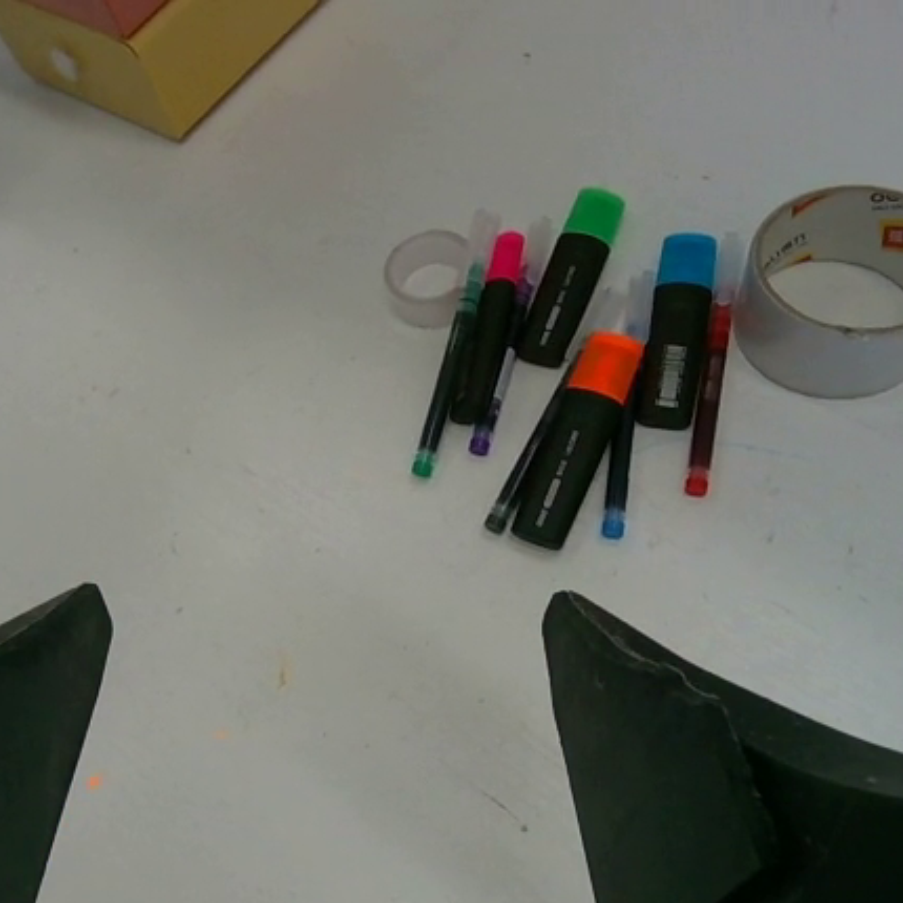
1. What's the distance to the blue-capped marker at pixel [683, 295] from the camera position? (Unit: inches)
I'd estimate 15.3 inches.
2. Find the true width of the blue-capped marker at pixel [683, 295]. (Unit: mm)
I'd say 25 millimeters.
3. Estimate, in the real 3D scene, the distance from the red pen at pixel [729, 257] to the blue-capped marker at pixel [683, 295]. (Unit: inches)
Best guess: 1.7 inches.
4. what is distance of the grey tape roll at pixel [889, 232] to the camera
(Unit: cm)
The camera is 36.8 centimeters from the grey tape roll at pixel [889, 232].
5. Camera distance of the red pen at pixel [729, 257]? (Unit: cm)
Maybe 40.6 centimeters.
